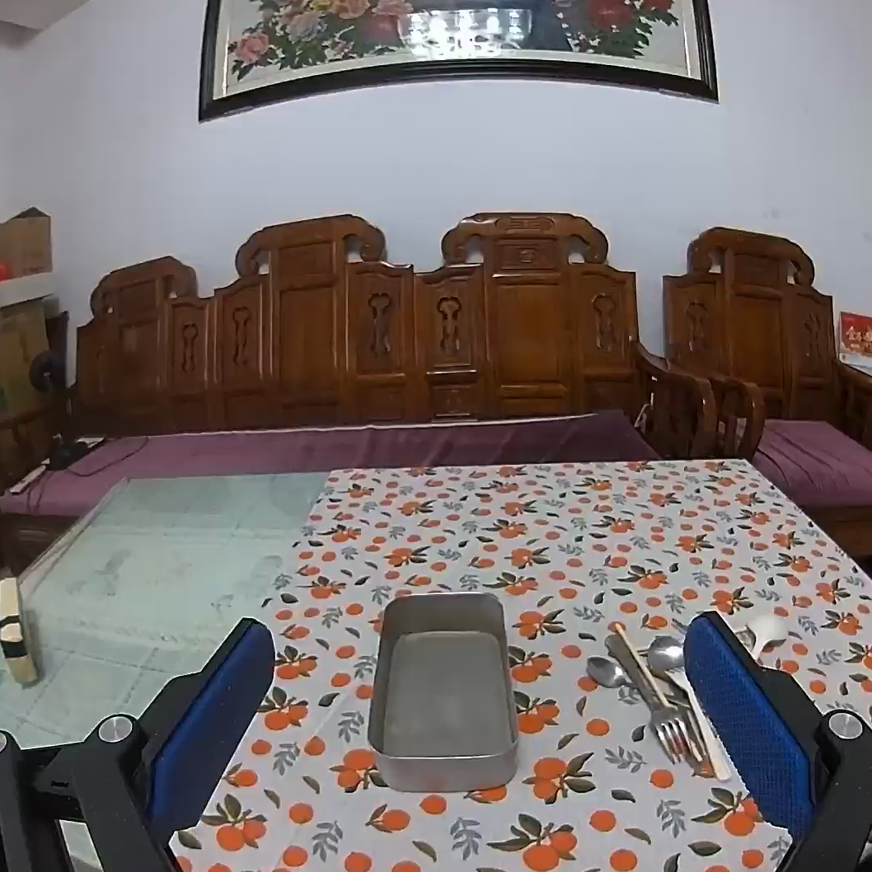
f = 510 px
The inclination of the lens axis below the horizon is 20°.
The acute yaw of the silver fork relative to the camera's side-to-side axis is 84°.
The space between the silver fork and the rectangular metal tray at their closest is 11.1 cm.
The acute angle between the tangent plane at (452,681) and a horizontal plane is 1°.
